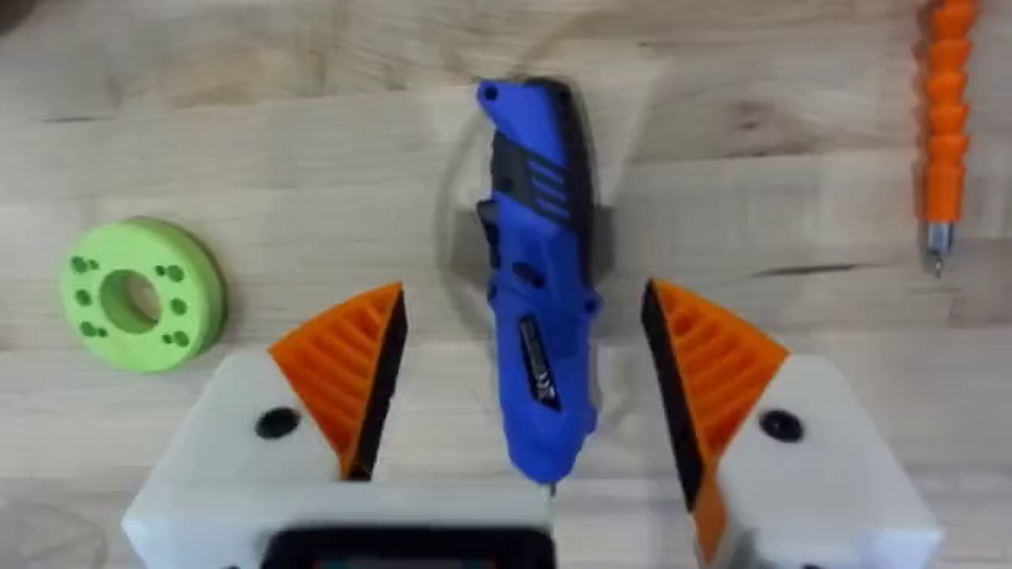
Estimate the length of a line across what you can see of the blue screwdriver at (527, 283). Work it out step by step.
Real size ≈ 5.0 cm
Edges: (489, 285), (592, 280)
Size in the image = √((592 − 489)² + (285 − 280)²) = 103 px
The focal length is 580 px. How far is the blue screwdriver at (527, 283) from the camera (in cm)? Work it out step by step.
Distance from the camera = focal length × real size / size in the image = 580 × 5.0 / 103 = 28.2 cm
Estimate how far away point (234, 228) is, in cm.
32.6
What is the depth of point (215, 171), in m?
0.319
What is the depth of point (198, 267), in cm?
31.9
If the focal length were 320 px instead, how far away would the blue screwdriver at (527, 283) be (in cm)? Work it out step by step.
Distance from the camera = focal length × real size / size in the image = 320 × 5.0 / 103 = 15.5 cm
